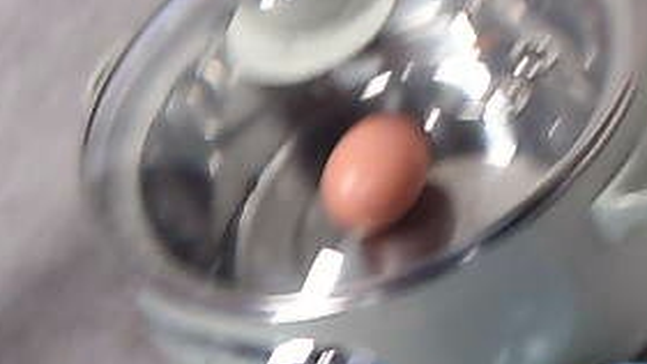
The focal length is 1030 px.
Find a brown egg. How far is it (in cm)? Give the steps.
Pixel: (376, 167)
Endpoints: (347, 229), (404, 116)
Apparent span = √((404 - 347)² + (229 - 116)²) = 127 px
True span ≈ 5.7 cm
Distance = focal length · true span / apparent span = 1030 · 5.7 / 127 = 46.2 cm
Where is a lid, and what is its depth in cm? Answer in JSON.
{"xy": [452, 1], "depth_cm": 46.7}
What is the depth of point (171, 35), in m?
0.47
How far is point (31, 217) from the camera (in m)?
0.66
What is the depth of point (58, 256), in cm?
62.8
